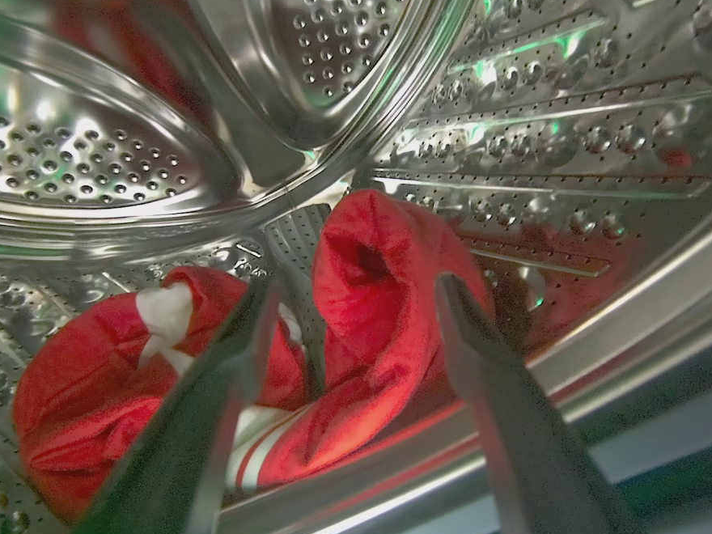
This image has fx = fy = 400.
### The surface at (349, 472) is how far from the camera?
17.5 cm

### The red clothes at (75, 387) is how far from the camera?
22.7 cm

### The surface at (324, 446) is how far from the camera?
18.0 cm

